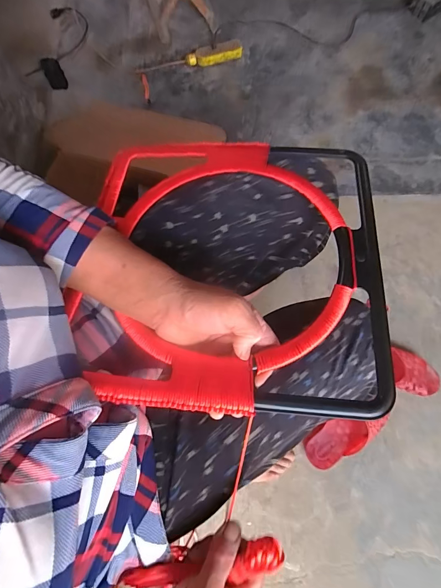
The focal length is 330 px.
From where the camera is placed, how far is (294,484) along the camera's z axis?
687 mm

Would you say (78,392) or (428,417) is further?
(428,417)

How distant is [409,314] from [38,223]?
816mm

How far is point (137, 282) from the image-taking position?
30.1 centimetres

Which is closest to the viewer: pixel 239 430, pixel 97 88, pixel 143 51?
pixel 239 430

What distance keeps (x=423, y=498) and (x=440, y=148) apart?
0.978 meters

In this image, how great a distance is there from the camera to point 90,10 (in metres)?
1.161

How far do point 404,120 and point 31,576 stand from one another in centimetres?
134.8

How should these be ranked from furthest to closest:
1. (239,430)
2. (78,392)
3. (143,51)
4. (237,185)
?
(143,51) > (237,185) > (239,430) > (78,392)

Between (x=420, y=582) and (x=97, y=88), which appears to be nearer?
(x=420, y=582)

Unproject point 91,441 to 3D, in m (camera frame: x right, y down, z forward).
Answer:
(-0.101, 0.115, 0.263)

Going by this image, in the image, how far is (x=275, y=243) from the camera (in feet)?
1.374

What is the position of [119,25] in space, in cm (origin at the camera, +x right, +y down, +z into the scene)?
(-36.7, -99.1, 118.3)

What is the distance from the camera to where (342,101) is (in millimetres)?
1082

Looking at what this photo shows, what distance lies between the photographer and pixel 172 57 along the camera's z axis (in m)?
1.144

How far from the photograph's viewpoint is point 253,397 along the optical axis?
29.1 centimetres

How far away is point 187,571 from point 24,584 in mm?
165

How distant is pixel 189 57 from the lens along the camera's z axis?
3.584 ft

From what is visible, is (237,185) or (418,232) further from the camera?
(418,232)

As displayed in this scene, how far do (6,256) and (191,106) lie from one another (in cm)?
105.9

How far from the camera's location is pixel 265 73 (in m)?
1.114

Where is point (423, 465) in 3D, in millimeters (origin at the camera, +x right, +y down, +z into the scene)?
(433, 362, 691)

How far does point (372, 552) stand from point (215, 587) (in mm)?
541
